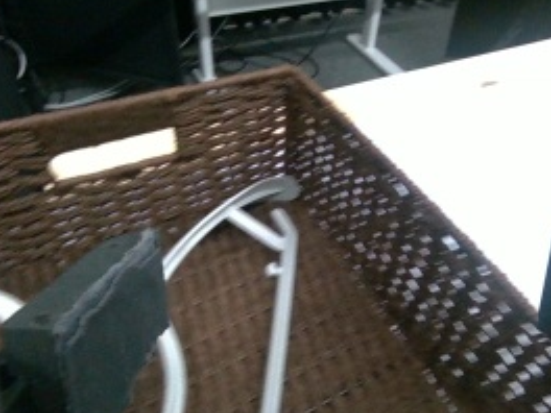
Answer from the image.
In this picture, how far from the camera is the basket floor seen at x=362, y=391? 28.0cm
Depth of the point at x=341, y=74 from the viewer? 196.8cm
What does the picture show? A brown woven basket holds a thin, curved, whitish plastic-looking object, with dark gripper parts at the edge of the view and a bright white surface alongside.
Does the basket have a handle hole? Yes, in its side.
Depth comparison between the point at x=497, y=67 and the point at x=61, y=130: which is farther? the point at x=497, y=67
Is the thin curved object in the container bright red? No, it's whitish grey.
